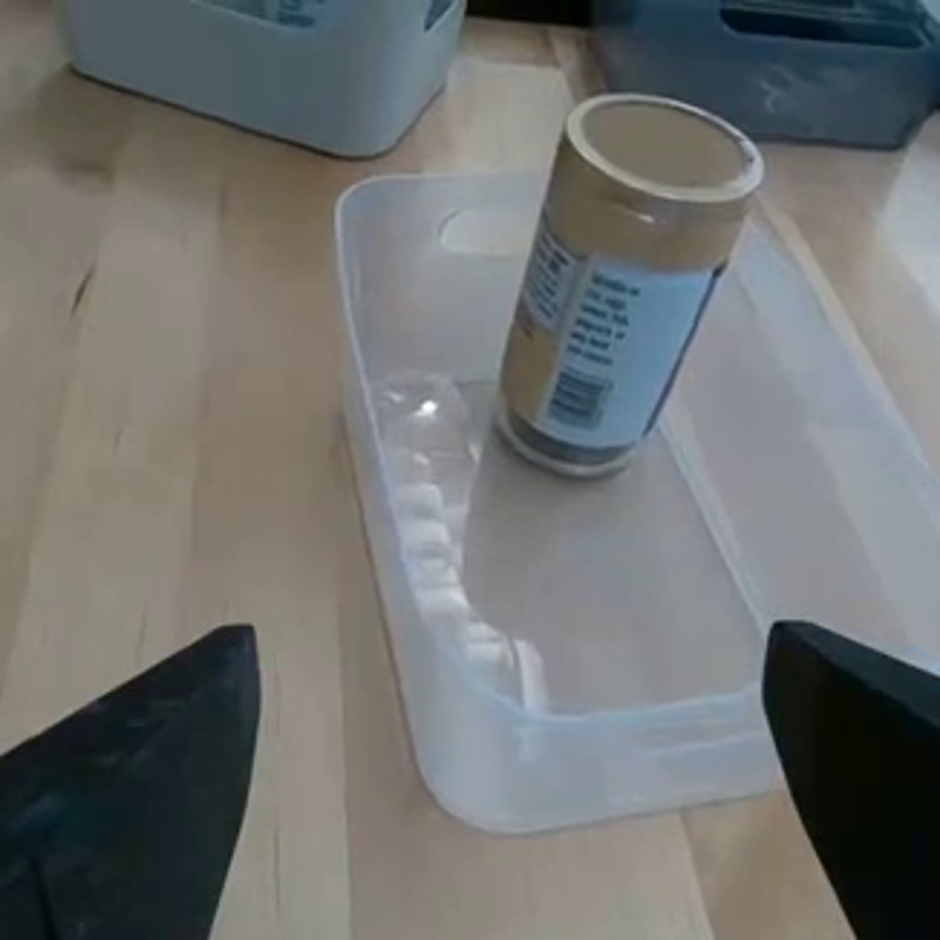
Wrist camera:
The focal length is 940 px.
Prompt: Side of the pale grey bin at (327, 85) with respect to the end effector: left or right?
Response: Left.

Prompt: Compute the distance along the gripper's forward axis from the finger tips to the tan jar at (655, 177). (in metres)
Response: Around 0.191 metres forward.

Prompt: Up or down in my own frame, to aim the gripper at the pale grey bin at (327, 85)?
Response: You'd move up.

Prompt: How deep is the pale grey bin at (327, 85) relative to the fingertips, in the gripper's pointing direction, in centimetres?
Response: 37.1 centimetres from the fingertips.

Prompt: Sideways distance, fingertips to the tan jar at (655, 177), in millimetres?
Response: Something like 57 millimetres right.

